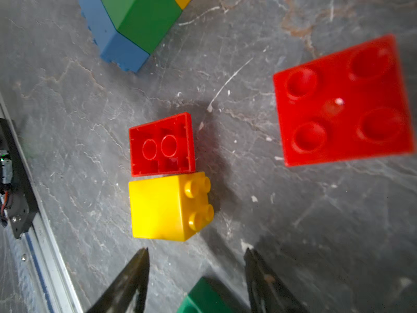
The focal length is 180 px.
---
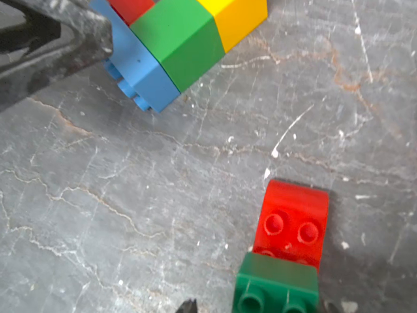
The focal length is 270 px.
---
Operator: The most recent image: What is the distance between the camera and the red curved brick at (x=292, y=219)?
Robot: approximately 11.8 centimetres
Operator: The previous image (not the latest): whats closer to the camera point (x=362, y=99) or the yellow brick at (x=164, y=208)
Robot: point (x=362, y=99)
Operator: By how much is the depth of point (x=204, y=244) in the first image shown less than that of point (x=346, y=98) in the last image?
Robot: 3.0 centimetres
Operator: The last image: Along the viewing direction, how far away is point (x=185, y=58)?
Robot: approximately 16.0 centimetres
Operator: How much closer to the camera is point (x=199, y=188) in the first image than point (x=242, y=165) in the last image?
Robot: 5.4 centimetres
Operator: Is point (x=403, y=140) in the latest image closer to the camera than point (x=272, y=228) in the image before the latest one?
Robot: no
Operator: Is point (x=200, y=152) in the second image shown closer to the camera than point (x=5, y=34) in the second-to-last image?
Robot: yes
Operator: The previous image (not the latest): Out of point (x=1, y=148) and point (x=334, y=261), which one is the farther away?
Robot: point (x=1, y=148)
